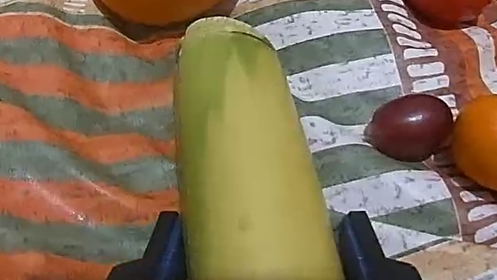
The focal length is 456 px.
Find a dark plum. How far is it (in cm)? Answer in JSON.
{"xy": [410, 127], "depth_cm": 13.9}
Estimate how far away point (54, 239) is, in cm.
10.8
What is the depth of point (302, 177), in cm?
10.8
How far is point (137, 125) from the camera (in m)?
0.147
